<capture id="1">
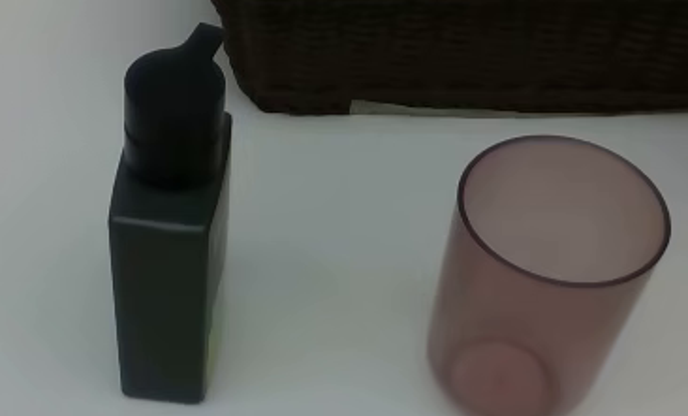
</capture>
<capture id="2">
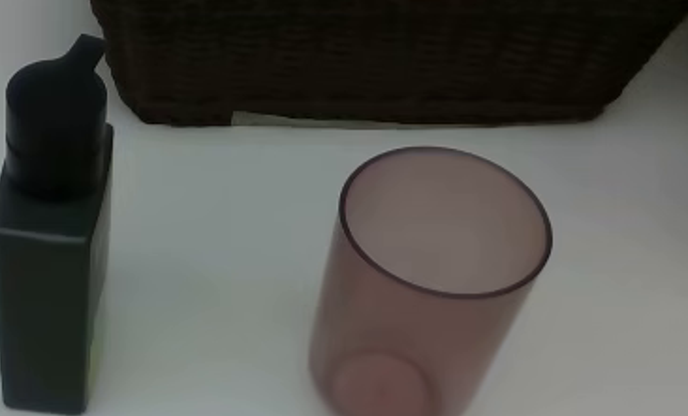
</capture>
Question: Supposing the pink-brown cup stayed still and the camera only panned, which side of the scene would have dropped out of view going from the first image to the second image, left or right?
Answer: left

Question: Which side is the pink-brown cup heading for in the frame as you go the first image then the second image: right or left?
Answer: left

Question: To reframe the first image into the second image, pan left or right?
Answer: right

